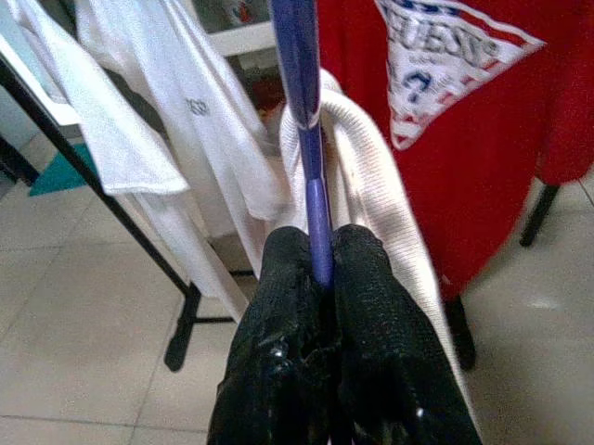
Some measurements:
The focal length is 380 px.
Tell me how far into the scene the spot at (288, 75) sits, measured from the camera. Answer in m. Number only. 0.075
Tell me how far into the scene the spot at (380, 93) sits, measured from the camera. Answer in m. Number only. 0.537
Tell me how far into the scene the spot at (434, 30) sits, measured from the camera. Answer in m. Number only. 0.430
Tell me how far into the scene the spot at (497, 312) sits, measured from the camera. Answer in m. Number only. 0.855
